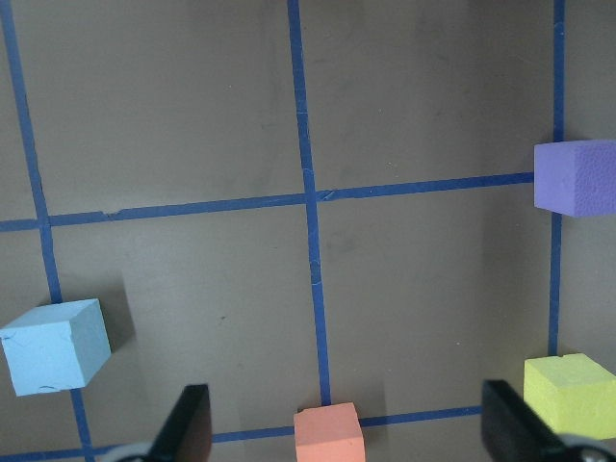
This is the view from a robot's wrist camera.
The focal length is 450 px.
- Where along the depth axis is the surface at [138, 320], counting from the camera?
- 43 cm
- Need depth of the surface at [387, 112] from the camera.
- 41 cm
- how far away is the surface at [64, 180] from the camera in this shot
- 40 cm
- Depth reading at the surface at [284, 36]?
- 39 cm
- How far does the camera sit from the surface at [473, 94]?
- 41 cm
